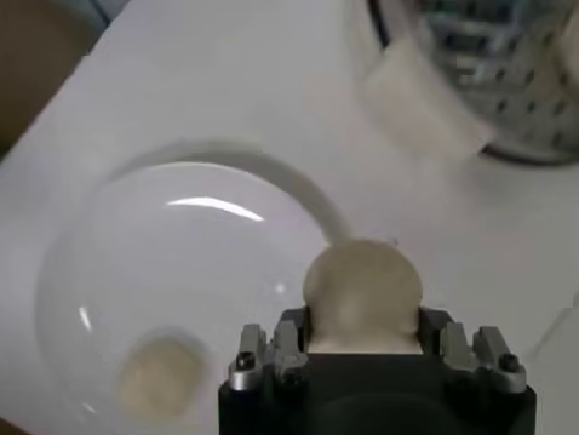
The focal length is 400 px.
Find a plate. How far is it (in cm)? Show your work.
Pixel: (179, 258)
Edges: (84, 418), (244, 171)
Span in pixels = √((244 - 84)² + (418 - 171)²) = 294 px
True span ≈ 31.8 cm
Distance from the camera = focal length · true span / span in pixels = 400 · 31.8 / 294 = 43.3 cm
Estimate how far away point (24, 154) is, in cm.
39.0
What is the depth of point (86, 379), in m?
0.421
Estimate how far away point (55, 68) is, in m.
1.040
